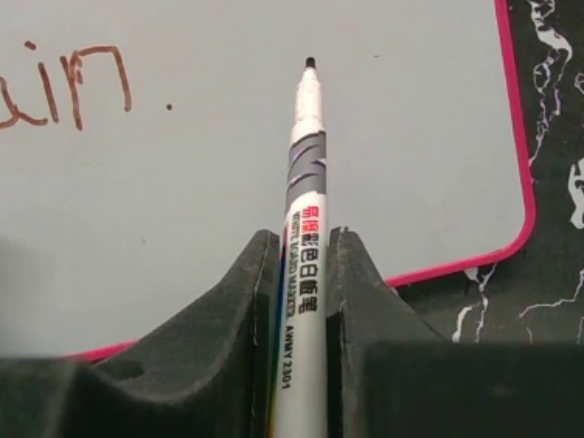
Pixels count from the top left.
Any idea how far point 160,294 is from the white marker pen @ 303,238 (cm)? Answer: Around 23.2 cm
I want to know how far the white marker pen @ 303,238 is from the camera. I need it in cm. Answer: Around 14.4 cm
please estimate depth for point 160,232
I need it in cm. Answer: Around 35.1 cm
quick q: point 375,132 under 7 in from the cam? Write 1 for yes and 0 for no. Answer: 0
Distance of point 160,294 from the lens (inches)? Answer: Around 14.2 in
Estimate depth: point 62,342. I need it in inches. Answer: Around 14.4 in
